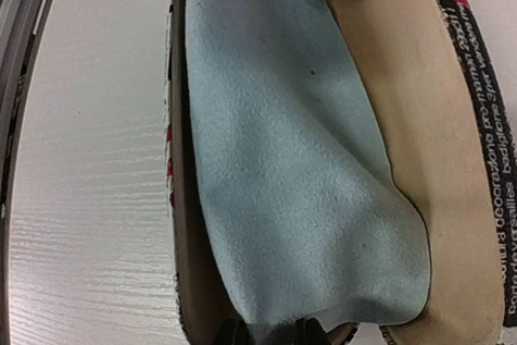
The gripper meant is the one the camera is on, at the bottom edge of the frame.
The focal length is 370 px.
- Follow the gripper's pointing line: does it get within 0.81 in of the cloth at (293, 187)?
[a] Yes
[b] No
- b
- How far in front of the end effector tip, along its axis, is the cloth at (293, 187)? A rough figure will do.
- 1 in.
